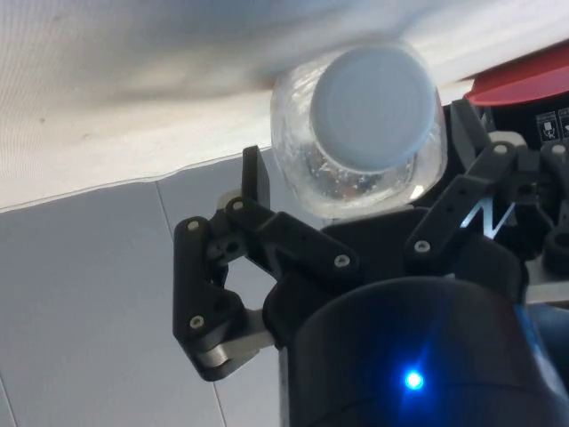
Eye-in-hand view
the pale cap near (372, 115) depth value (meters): 0.144
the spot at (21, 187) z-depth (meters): 0.385
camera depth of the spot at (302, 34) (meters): 0.165
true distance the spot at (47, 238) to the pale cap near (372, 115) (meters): 1.031
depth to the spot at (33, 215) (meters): 1.048
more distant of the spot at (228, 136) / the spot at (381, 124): spot at (228, 136)
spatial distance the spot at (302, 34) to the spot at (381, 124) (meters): 0.043
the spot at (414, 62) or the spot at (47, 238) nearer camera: spot at (414, 62)
